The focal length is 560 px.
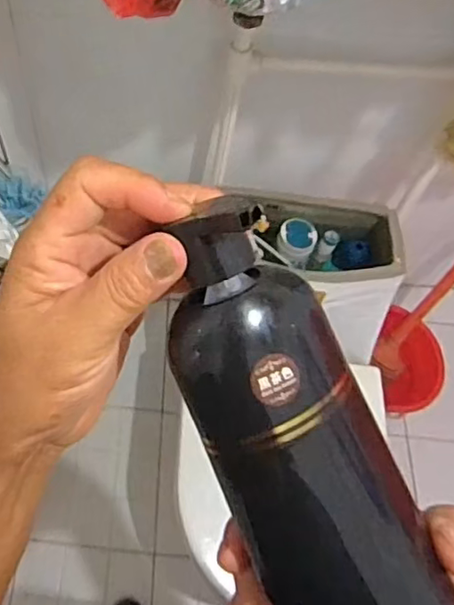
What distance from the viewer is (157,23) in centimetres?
110.4

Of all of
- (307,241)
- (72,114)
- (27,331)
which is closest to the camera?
(27,331)

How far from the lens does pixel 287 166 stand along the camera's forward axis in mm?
1239

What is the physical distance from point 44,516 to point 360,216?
3.213 ft

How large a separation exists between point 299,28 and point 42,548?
4.095ft

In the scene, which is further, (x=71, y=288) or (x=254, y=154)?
(x=254, y=154)

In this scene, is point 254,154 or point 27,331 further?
point 254,154

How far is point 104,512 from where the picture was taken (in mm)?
1408

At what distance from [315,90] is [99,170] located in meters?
0.926

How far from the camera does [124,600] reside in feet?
4.531

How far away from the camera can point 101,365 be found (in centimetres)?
23.5

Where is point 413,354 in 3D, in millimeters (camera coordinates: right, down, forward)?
(438, 104, 1533)

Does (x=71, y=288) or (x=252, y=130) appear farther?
(x=252, y=130)

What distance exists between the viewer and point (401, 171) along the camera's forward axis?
1226 mm

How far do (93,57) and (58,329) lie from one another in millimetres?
1141

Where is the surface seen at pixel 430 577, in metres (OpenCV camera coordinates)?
(0.080, 0.110, 0.282)

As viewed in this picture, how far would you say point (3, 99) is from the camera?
79.9 cm

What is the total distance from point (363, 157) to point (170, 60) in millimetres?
461

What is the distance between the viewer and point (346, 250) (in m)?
1.194

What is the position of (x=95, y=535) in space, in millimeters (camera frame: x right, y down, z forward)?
(-318, 522, 1394)

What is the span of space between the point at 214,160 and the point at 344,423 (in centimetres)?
89.5

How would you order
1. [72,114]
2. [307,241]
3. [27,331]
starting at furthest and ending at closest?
[72,114] > [307,241] > [27,331]

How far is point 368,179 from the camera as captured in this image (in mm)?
1260
